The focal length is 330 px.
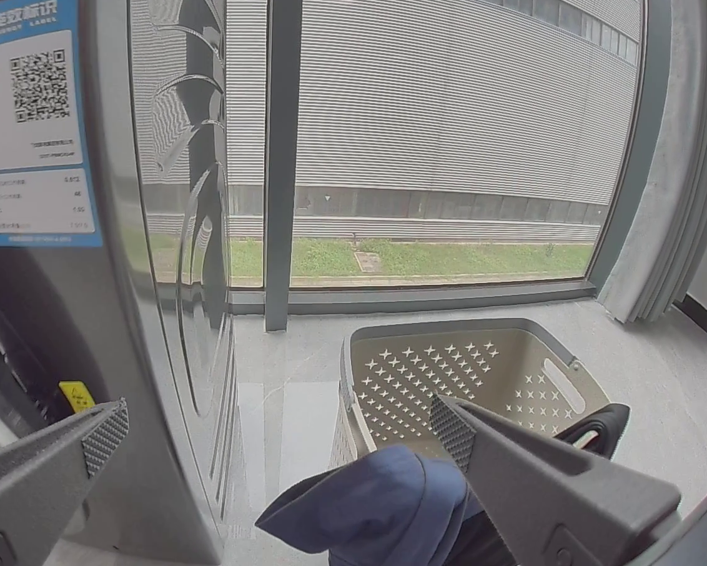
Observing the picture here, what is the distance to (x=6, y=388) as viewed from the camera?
10.4 cm

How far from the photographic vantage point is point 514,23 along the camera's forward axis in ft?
2.61

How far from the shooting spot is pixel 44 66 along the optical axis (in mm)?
67

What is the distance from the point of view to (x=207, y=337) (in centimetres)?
32.2

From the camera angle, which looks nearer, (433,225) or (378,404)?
(378,404)

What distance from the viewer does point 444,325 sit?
536 mm

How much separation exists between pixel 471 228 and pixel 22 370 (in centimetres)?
121.3

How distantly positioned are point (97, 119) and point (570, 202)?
1522 millimetres

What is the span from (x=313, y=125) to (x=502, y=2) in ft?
2.35

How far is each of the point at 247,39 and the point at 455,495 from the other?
2.990 ft

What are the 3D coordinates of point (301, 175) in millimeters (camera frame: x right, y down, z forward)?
(-141, -305, 892)

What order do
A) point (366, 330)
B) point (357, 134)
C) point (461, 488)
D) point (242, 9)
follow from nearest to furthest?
point (461, 488), point (366, 330), point (242, 9), point (357, 134)

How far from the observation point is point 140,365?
152 millimetres

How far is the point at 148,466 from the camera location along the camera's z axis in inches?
8.24

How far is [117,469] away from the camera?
0.679 feet

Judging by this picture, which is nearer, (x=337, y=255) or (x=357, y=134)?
(x=357, y=134)

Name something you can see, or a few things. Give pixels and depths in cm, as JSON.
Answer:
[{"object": "blue garment", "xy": [391, 525], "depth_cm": 28.7}, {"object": "beige perforated laundry basket", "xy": [474, 367], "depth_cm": 60.8}, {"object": "grey washing machine", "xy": [46, 200], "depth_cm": 9.3}]

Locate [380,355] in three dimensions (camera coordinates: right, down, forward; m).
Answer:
(0.045, 0.116, 0.530)
